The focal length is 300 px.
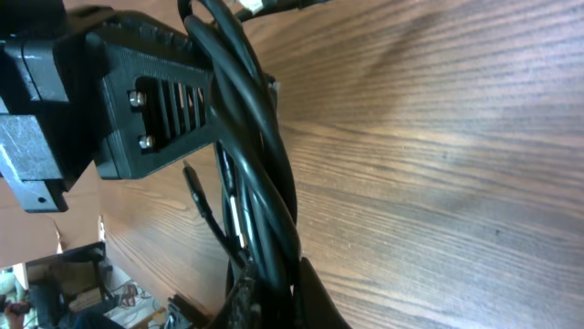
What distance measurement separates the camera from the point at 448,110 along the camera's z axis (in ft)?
0.818

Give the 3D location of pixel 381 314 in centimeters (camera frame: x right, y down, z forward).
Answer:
(9.8, 16.1, 31.3)

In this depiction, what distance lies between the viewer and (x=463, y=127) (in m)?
0.244

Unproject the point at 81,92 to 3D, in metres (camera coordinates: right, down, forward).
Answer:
(-0.077, -0.026, 0.108)

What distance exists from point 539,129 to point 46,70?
285mm

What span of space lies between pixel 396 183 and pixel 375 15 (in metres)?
0.160

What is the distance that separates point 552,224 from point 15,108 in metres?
0.312

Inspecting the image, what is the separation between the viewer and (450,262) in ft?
0.863

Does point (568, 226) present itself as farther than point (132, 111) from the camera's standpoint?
Yes

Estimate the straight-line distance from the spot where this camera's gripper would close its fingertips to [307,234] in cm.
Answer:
27.6

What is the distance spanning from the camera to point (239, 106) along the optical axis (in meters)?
0.085

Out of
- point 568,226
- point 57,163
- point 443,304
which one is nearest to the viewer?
point 57,163

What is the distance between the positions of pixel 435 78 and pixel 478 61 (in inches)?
1.28

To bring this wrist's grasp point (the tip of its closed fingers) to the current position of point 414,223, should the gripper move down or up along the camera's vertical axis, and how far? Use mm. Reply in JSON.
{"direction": "down", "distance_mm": 22}

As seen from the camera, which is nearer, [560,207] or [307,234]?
[560,207]

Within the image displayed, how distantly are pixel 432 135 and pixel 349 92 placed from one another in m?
0.092

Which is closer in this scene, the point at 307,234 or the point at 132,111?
the point at 132,111

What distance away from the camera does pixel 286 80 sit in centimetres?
35.6

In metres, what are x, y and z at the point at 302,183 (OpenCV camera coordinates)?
(0.016, 0.024, 0.360)

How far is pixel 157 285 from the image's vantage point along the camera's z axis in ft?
2.204

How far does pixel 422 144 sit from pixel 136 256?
2.381 feet

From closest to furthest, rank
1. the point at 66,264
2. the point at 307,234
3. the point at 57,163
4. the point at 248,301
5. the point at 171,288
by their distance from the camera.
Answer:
the point at 248,301, the point at 57,163, the point at 307,234, the point at 171,288, the point at 66,264

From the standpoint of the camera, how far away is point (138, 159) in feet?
0.451

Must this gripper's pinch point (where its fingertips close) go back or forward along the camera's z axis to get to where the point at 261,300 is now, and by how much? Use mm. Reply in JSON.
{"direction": "back", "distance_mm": 17}

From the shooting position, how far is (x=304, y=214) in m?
0.364

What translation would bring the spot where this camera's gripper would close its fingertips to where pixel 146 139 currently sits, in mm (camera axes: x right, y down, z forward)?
(-65, -46, 40)

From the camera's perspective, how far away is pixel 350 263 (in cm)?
33.0
